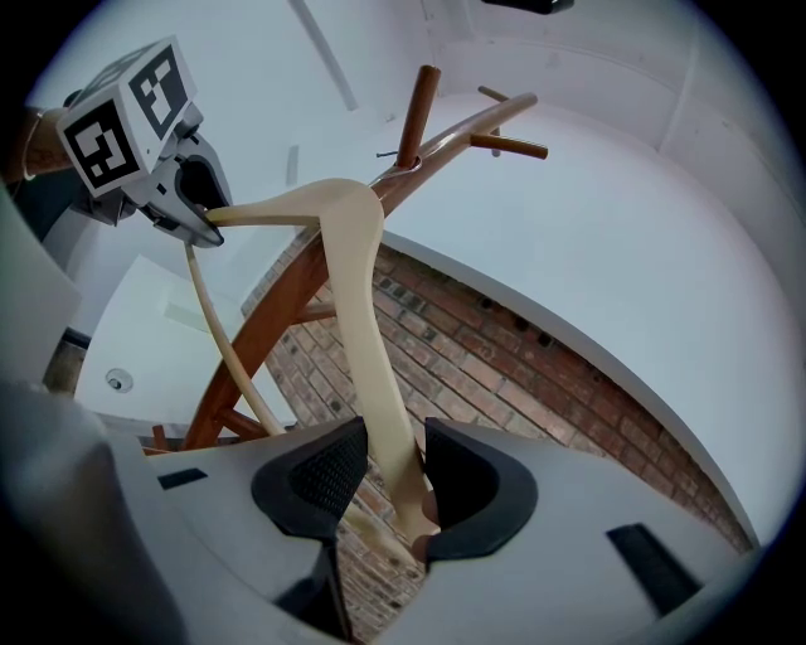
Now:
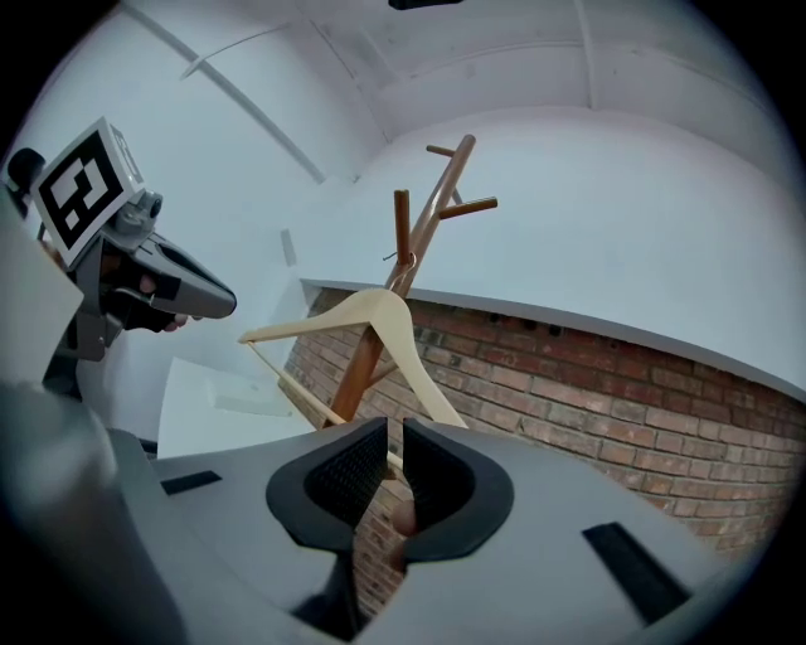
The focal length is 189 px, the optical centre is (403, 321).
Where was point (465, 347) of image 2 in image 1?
[444, 323]
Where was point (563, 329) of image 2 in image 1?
[553, 341]
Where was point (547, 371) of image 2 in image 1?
[521, 378]
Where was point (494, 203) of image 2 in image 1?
[541, 153]
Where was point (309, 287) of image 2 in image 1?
hidden
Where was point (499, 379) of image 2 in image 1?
[468, 369]
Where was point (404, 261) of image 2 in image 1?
[404, 163]
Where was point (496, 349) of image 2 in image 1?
[477, 337]
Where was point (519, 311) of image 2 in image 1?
[516, 304]
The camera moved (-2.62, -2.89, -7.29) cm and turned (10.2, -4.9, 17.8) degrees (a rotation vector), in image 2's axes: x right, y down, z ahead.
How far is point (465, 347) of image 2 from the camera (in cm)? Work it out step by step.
In image 1: (444, 323)
Lens distortion: small
Corrected for the turn = (444, 323) rotated by (-10.2, 4.9, -17.8) degrees = (466, 341)
Parallax in y = 341 - 347 = -6 px, too small to triangulate
Estimated depth ≈ 58.9 cm
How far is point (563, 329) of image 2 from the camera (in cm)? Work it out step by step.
In image 1: (553, 341)
Lens distortion: too large to triangulate
Estimated depth ≈ 46.0 cm
